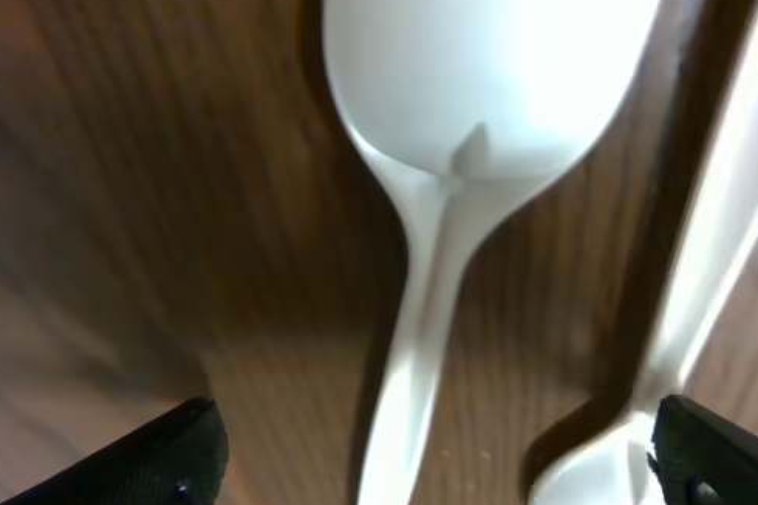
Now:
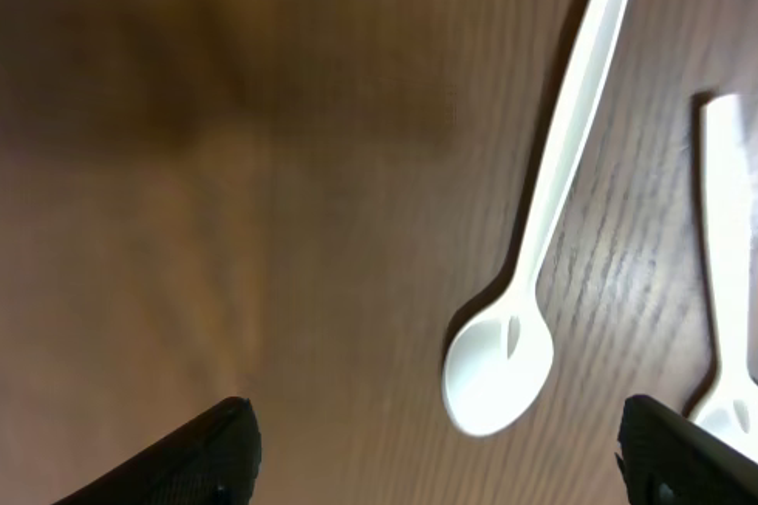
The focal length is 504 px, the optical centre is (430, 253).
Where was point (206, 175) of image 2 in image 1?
[73, 331]
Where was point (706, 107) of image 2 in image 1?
out of view
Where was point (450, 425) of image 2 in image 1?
out of view
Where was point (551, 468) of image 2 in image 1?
out of view
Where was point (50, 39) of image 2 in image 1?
out of view
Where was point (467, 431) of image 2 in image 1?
out of view
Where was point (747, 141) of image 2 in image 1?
out of view
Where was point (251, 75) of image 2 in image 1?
[63, 166]
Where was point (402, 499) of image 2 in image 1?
out of view
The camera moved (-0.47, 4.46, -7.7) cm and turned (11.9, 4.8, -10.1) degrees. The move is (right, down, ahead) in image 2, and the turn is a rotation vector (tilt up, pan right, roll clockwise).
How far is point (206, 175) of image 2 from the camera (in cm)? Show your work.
In image 1: (73, 331)
Lens distortion: small
Corrected for the turn = (73, 331) rotated by (-11.9, -4.8, 10.1) degrees = (-32, 375)
Parallax in x = -32 - 206 = -238 px
Pixels from centre = -32 - 430 = -462 px
Depth = (focal length * move right - pixels from centre * move ahead) / parallax = (504 * (-0.47) - (-462) * (-7.7)) / (-238) = (-236.88 - 3557.4) / (-238) = -3794.28 / (-238) = 15.9 cm
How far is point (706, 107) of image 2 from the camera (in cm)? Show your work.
In image 1: out of view, so can't triangulate
Depth: about 14.7 cm
